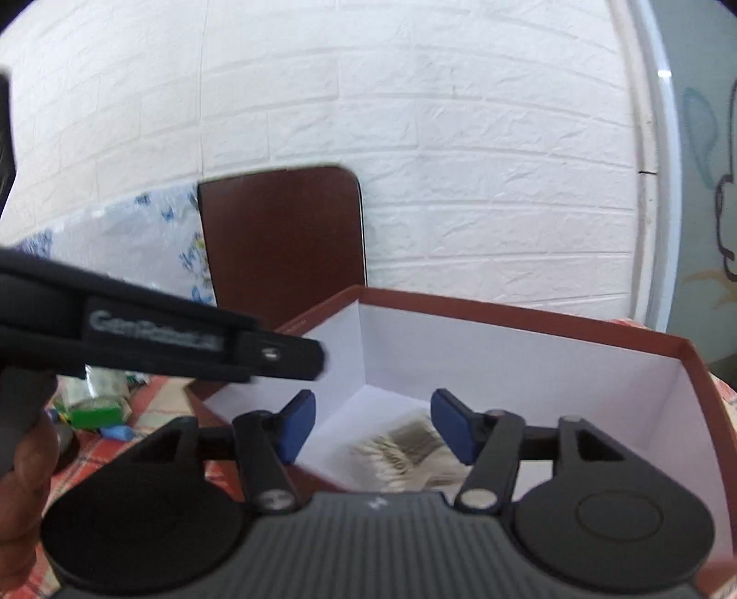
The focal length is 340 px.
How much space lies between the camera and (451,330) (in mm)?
257

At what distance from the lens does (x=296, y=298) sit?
431 millimetres

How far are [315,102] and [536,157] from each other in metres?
0.31

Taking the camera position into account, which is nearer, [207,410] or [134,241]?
[207,410]

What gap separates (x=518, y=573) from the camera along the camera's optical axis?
0.04m

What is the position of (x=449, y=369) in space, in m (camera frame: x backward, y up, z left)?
(-0.266, -0.045, -0.059)

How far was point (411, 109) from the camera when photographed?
38.9 centimetres

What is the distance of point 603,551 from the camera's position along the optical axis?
0.04 meters

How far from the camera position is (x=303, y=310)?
0.44m

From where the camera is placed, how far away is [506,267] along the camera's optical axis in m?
0.46

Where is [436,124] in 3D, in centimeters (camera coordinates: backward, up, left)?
(-39.7, 24.7, -8.2)

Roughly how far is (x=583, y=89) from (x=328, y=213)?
44.9 centimetres

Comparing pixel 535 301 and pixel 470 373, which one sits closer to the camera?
pixel 470 373

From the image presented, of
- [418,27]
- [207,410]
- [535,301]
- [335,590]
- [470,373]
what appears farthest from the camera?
[535,301]

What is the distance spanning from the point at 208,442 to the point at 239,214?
37.7 centimetres

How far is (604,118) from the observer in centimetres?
39.1

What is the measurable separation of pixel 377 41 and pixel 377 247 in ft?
0.96

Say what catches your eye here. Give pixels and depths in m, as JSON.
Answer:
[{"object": "green packet", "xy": [99, 414], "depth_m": 0.250}, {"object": "brown open box", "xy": [506, 317], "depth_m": 0.232}]
